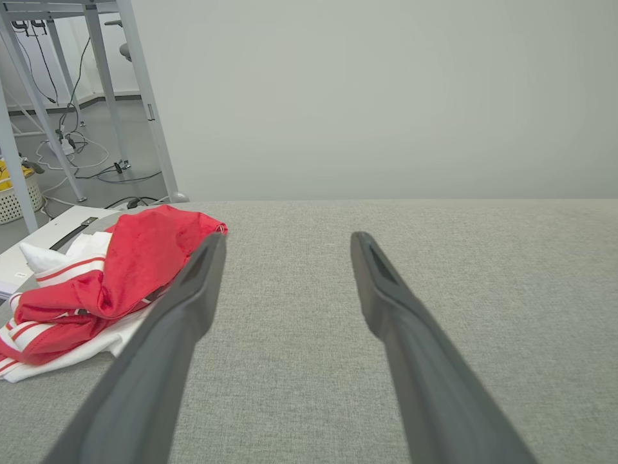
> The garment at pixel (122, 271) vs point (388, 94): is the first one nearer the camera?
yes
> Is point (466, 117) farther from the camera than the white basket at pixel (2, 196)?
no
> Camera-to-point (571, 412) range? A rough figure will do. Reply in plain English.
0.22 m, roughly.
